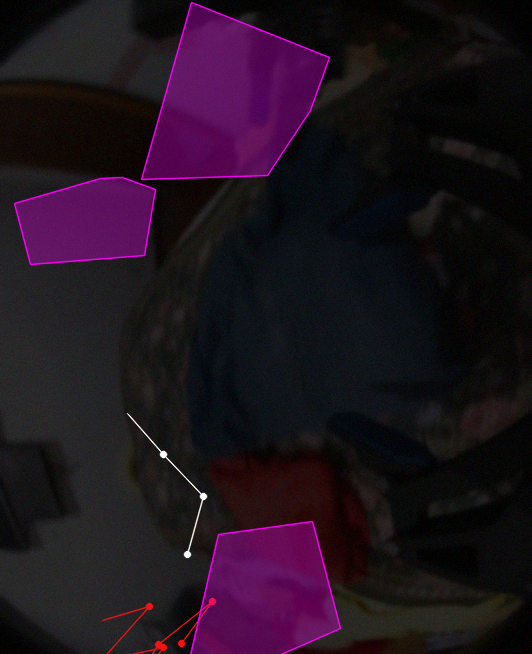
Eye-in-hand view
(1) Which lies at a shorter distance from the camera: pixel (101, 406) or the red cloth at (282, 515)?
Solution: the red cloth at (282, 515)
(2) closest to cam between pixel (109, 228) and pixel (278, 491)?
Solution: pixel (278, 491)
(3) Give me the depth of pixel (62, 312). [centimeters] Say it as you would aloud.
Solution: one hundred ten centimetres
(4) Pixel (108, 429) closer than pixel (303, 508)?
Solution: no
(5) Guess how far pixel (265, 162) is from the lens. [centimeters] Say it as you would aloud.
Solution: thirty-three centimetres
